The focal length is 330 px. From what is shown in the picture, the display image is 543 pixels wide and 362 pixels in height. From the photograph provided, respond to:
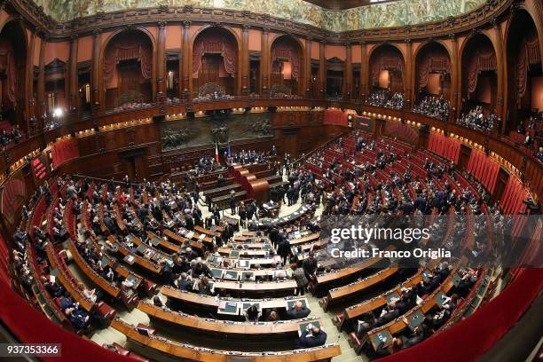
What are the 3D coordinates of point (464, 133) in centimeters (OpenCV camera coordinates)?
(880, -216, 1526)

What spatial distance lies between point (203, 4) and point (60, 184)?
12.2 m

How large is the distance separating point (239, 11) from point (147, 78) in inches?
260

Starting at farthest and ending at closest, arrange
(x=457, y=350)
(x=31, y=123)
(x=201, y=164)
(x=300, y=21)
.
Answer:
(x=300, y=21) → (x=201, y=164) → (x=31, y=123) → (x=457, y=350)

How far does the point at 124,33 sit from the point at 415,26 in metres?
16.1

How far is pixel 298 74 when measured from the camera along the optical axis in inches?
903

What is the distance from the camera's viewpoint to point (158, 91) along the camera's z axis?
60.1ft

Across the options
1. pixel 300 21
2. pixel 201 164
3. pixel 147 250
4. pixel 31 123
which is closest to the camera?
pixel 147 250

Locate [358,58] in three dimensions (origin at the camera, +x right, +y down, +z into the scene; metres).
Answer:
(5.93, -8.34, 22.72)

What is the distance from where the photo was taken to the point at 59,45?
15688mm

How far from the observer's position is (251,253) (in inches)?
359

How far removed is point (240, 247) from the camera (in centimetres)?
972

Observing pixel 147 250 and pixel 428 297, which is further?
pixel 147 250

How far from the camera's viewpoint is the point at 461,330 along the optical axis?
172 centimetres

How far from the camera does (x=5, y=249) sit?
699cm

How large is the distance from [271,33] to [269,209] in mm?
12784

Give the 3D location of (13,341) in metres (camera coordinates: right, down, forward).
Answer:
(-1.15, 0.71, 1.49)

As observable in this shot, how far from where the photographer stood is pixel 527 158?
393 inches

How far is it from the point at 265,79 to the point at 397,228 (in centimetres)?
1479

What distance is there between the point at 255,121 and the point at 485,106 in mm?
12662

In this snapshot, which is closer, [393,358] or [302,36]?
[393,358]

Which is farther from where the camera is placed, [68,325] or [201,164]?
[201,164]

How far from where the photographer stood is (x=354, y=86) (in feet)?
77.0
